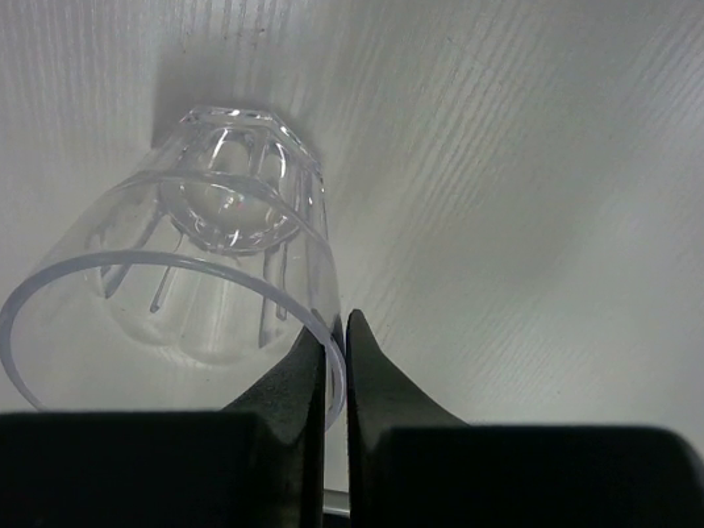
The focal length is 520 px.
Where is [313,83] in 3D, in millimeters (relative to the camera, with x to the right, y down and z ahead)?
(-13, -59, 169)

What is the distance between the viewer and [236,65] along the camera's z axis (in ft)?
0.540

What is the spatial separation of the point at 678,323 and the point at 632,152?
0.104 meters

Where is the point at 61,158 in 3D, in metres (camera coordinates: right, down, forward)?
(-0.107, -0.039, 0.186)

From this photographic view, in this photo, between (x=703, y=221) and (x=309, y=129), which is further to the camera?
(x=703, y=221)

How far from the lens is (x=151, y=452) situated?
0.108ft

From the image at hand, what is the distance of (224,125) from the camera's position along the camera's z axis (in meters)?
0.174

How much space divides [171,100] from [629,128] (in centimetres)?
15.8

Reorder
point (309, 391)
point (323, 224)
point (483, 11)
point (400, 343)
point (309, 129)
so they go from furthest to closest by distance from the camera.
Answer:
point (400, 343) → point (323, 224) → point (309, 129) → point (483, 11) → point (309, 391)

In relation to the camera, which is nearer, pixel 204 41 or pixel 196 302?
pixel 204 41

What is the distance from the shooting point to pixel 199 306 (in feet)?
0.744

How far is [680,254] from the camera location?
217mm

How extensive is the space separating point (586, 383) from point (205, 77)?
237 mm

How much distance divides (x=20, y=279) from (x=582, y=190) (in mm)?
239

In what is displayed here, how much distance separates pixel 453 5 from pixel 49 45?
127 millimetres

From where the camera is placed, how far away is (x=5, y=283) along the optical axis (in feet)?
0.744

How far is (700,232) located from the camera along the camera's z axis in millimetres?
209

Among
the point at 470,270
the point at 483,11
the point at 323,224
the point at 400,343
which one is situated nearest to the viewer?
the point at 483,11

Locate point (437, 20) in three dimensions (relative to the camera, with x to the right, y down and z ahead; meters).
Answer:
(0.026, -0.074, 0.156)

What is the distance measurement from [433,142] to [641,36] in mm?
71

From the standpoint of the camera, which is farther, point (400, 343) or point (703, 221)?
point (400, 343)

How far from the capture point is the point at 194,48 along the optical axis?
16.1 cm

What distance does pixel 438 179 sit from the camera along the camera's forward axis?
0.632ft
